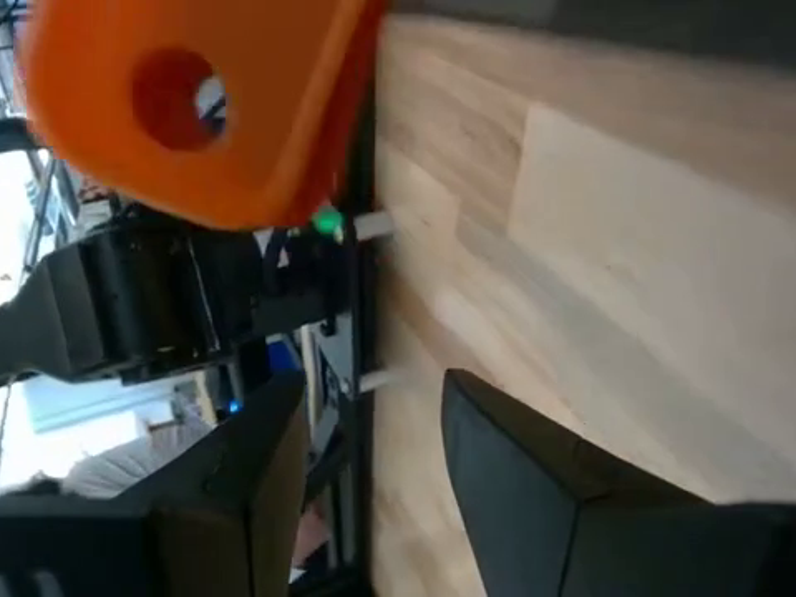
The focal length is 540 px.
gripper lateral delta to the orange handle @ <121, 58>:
4cm left
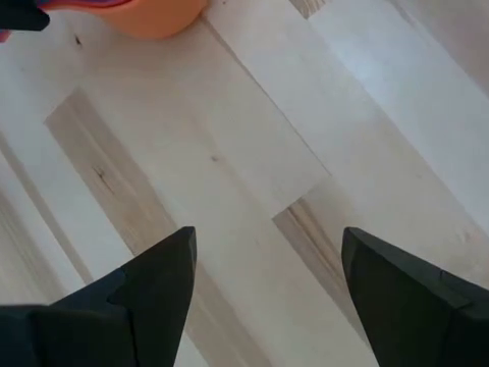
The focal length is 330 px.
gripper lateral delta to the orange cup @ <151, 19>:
6cm left
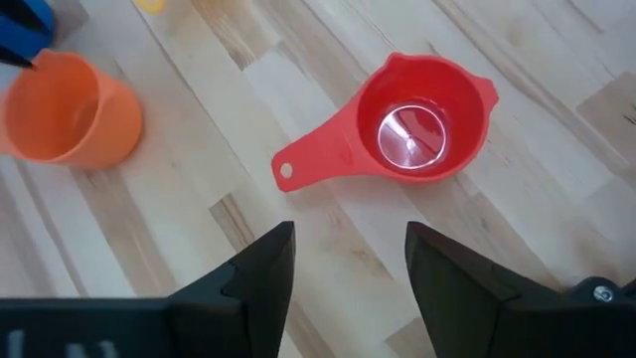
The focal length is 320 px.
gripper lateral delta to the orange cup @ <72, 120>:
23cm left
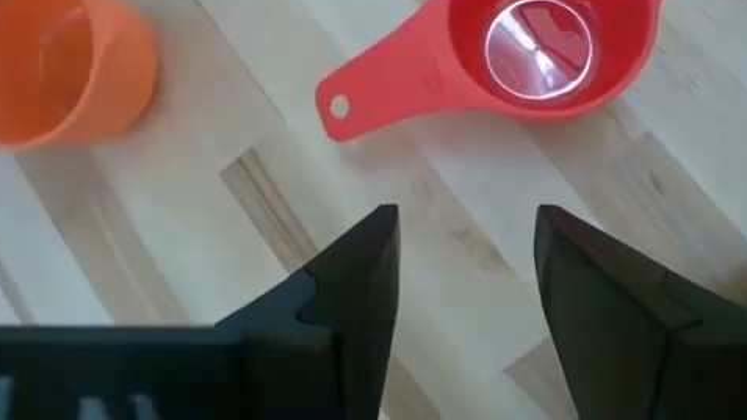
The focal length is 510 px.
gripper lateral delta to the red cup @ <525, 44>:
4cm right
